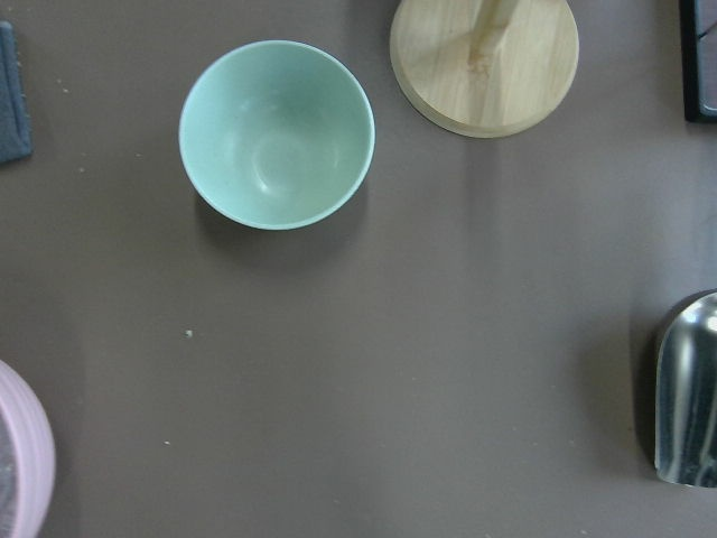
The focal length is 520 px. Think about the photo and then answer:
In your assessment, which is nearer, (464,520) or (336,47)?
(464,520)

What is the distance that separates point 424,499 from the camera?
1.266ft

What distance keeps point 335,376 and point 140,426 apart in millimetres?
152

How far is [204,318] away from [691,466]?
14.87 inches

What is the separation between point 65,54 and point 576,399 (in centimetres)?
49.1

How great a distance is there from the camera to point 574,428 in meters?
0.391

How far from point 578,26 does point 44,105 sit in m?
0.441

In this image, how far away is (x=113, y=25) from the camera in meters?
0.426

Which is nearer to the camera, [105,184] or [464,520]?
[464,520]

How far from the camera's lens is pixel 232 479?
1.272 feet

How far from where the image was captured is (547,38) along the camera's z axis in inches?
16.19

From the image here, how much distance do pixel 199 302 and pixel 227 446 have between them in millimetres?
112

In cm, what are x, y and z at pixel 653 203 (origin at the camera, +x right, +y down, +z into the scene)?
(23.2, -5.1, 40.9)

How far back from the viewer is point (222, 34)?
0.425 metres

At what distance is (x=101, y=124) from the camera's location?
0.417 meters

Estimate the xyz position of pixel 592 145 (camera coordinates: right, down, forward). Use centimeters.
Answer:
(18.6, -9.8, 41.4)

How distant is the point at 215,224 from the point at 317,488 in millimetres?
216

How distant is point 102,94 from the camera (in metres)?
0.420

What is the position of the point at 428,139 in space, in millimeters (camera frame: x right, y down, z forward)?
(55, -103, 416)

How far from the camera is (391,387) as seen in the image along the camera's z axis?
0.395 meters
